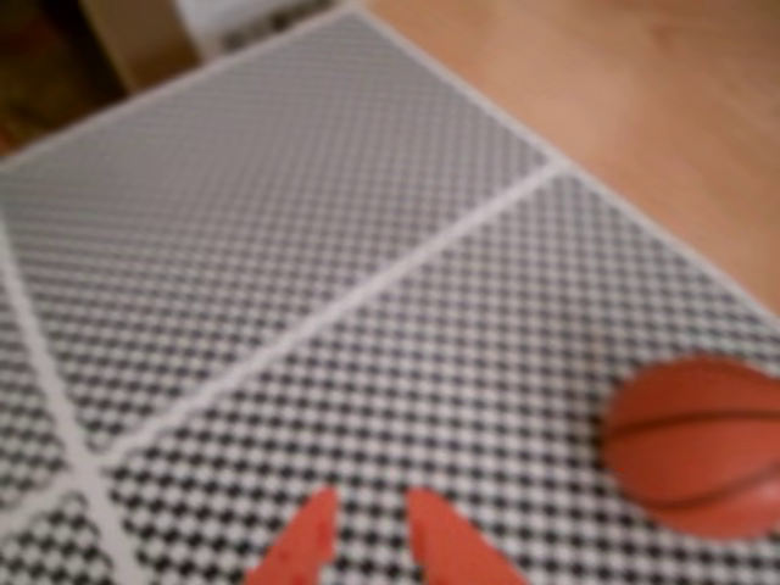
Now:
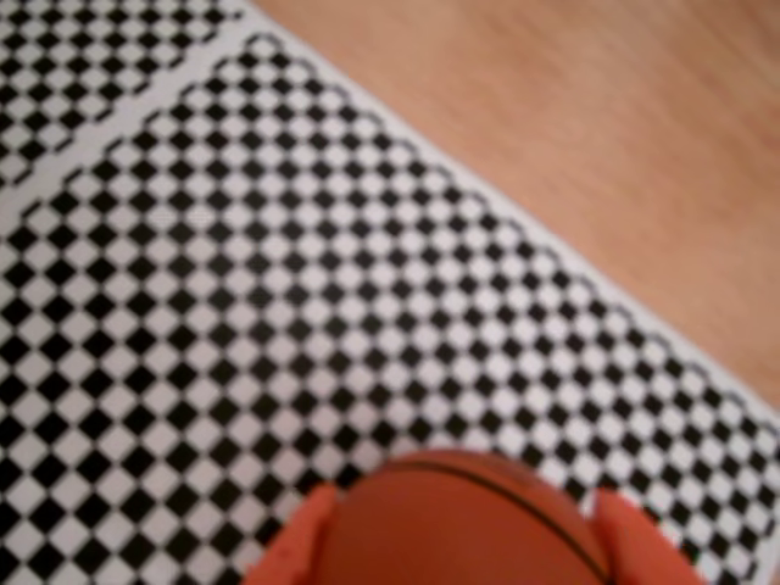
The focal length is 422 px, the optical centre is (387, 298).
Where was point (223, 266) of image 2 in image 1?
[545, 282]
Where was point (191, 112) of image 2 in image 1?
[526, 205]
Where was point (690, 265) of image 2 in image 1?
out of view
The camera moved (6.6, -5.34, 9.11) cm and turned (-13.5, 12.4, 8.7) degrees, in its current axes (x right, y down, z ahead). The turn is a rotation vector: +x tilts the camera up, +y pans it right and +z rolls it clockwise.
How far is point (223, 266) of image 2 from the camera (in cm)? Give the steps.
Match in image 1: (545, 282)
Lens distortion: small
Without the rotation = (545, 282) rotated by (13.5, -12.4, -8.7) degrees = (440, 166)
Disparity in x = 440 − 223 = 217 px
Pixels from centre = 440 − 387 = 53 px
Depth = (focal length × move right − pixels from centre × move ahead) / disparity = (422 × 6.6 − 53 × 9.11) / 217 = (2785.2 − 482.83) / 217 = 2302.37 / 217 = 10.6 cm
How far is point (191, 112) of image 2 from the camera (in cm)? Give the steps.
Match in image 1: (526, 205)
Lens distortion: small
Without the rotation = (526, 205) rotated by (13.5, -12.4, -8.7) degrees = (414, 85)
Disparity in x = 414 − 191 = 223 px
Pixels from centre = 414 − 387 = 27 px
Depth = (focal length × move right − pixels from centre × move ahead) / disparity = (422 × 6.6 − 27 × 9.11) / 223 = (2785.2 − 245.97) / 223 = 2539.23 / 223 = 11.4 cm
